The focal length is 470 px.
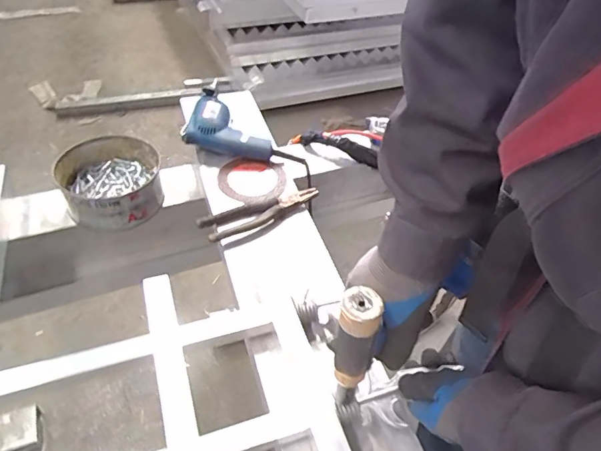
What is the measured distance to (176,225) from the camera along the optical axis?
0.862m

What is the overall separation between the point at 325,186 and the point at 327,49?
153.4 cm

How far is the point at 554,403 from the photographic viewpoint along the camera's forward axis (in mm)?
381

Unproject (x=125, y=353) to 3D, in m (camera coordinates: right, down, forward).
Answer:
(-0.201, 0.146, 0.537)

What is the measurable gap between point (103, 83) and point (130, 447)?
177.5 cm

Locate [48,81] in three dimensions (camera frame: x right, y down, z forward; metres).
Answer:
(-1.268, -0.723, 2.358)

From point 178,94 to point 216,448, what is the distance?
1.970 m

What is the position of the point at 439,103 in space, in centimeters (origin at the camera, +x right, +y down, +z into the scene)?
(11.2, -9.8, 37.6)

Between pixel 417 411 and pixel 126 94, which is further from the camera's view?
pixel 126 94

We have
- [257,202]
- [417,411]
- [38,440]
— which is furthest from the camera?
[38,440]

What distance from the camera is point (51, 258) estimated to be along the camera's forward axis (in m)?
0.789

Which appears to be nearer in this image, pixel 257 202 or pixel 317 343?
pixel 317 343

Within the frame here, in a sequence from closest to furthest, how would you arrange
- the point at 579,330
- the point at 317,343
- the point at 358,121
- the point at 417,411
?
the point at 579,330 → the point at 417,411 → the point at 317,343 → the point at 358,121

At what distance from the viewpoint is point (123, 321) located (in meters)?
1.389

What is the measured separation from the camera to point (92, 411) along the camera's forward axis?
3.778 feet

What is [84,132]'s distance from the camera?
6.723 feet

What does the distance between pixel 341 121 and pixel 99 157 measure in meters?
1.375

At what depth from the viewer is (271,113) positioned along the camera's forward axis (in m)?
2.016

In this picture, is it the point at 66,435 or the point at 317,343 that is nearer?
the point at 317,343

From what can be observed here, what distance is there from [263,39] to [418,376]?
6.424 feet

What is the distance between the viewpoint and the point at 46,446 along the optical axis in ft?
3.611

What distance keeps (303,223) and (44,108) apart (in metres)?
1.899

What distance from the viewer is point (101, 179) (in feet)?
2.681
